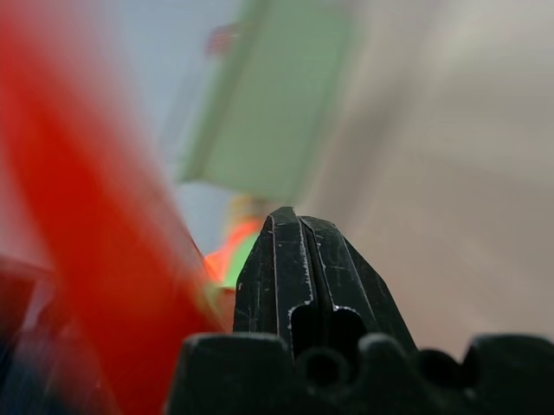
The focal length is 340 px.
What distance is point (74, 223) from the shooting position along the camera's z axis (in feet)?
0.401

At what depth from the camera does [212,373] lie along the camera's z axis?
51 millimetres

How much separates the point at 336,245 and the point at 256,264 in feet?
0.057

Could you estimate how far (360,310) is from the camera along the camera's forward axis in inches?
2.40

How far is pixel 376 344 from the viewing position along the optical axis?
0.058 m

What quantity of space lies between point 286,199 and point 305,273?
1.124ft

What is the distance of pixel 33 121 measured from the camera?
11.7cm

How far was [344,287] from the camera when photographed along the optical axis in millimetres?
64

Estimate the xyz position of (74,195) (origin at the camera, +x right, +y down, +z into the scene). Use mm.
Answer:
(-72, -4, 122)

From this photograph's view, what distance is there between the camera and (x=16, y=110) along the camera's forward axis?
11.7cm

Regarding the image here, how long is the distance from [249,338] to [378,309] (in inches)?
0.94

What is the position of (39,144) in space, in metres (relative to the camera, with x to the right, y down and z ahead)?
(-0.082, -0.021, 0.118)

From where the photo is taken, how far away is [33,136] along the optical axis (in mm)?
117

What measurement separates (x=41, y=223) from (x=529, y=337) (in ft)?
0.455

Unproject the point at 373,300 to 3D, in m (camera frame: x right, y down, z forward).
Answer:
(0.018, 0.017, 0.063)

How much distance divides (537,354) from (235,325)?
4.8 centimetres

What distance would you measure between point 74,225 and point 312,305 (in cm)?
10.0

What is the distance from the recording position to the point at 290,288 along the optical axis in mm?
64
